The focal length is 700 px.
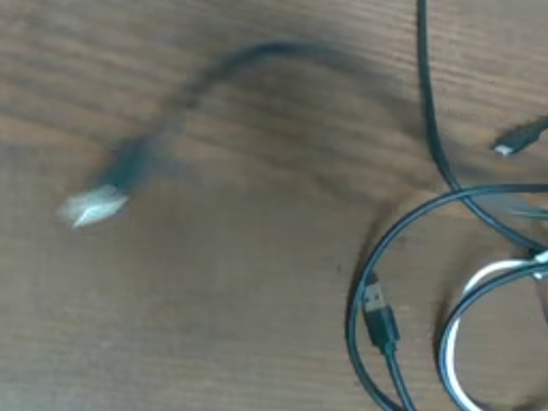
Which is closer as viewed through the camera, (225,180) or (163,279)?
(163,279)

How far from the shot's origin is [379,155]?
0.37 metres

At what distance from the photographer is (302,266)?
34.2 centimetres

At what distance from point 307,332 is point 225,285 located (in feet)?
0.15

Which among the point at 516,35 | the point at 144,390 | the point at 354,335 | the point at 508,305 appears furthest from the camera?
the point at 516,35

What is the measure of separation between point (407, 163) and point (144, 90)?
14.0cm

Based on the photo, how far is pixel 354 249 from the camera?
349mm

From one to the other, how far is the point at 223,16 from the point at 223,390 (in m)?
0.19

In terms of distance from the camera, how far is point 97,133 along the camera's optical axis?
342mm

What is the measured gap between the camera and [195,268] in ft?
1.09

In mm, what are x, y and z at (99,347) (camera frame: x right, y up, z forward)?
(-77, -64, 312)

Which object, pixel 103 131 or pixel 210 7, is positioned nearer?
pixel 103 131

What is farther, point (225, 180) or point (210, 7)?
point (210, 7)

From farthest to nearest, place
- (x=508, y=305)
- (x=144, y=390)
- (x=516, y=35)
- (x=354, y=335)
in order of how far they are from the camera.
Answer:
1. (x=516, y=35)
2. (x=508, y=305)
3. (x=354, y=335)
4. (x=144, y=390)

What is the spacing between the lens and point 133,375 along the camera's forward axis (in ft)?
1.02

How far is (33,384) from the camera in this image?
0.990ft

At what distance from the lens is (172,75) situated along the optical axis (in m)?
0.36

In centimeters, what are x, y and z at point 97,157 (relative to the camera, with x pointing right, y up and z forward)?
(-8.2, 2.2, 33.8)

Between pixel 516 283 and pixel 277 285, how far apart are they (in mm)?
131

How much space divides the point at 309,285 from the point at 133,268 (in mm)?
83

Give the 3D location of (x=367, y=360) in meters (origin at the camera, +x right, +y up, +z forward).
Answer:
(0.046, -0.076, 0.333)

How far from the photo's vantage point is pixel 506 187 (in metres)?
0.38
